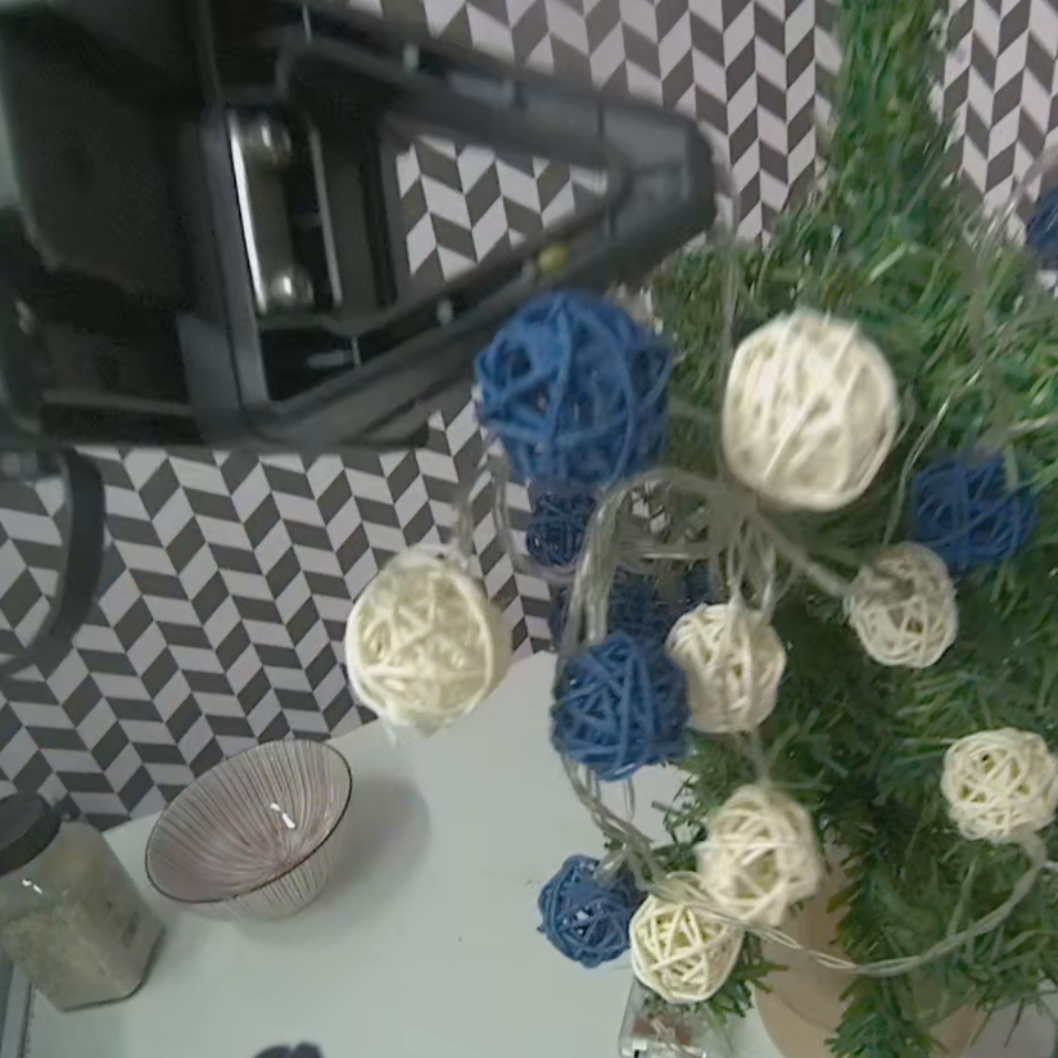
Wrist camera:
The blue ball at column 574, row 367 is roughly 0.029 m across.
